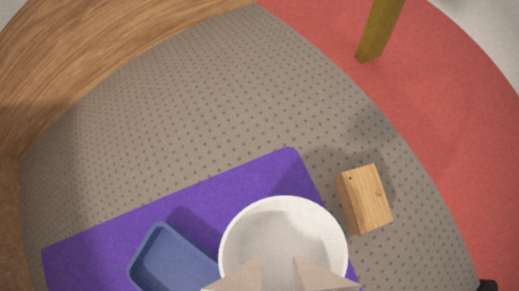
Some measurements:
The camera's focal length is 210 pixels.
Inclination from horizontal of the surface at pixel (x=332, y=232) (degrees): 88 deg
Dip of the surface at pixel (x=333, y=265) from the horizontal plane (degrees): 87 deg
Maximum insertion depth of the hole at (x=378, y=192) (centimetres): 0.3 centimeters
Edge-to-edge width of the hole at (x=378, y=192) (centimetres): 1.1 centimeters
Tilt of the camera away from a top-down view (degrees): 25 deg
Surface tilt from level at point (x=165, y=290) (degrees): 0 deg
